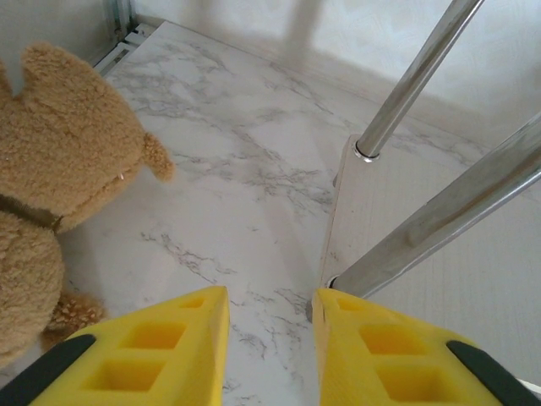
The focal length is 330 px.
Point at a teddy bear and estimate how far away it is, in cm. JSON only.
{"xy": [76, 144], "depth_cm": 24.3}
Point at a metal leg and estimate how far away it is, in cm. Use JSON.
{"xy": [508, 169], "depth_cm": 11.5}
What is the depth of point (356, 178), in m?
0.33
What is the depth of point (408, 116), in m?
0.50
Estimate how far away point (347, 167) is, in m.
0.33
